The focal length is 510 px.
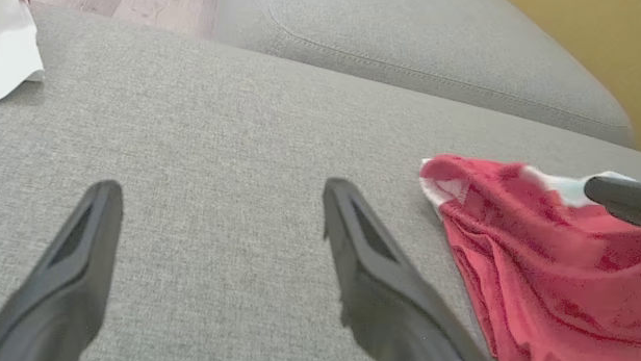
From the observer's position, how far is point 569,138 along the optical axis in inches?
19.89

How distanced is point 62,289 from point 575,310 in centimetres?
23.1

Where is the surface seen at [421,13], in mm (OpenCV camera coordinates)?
(137, -232, 728)

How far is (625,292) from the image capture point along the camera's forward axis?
0.765 feet

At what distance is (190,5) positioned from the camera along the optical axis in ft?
4.711

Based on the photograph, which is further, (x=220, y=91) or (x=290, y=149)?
(x=220, y=91)

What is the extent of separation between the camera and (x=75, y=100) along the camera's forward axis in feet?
0.880

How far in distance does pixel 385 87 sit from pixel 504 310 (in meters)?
0.256

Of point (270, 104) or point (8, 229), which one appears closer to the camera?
point (8, 229)

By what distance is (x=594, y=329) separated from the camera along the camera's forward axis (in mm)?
241

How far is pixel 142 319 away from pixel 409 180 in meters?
0.189

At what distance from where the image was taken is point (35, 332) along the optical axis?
6.5 cm

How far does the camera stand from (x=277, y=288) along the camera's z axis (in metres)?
0.220

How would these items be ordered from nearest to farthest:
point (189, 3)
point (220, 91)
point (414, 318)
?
1. point (414, 318)
2. point (220, 91)
3. point (189, 3)

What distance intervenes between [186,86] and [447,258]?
0.612 ft

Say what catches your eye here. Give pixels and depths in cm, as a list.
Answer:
- garment (573,288): 24.1 cm

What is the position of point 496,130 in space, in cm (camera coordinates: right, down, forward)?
(14.2, -4.2, 45.0)

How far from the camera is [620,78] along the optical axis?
0.879 m
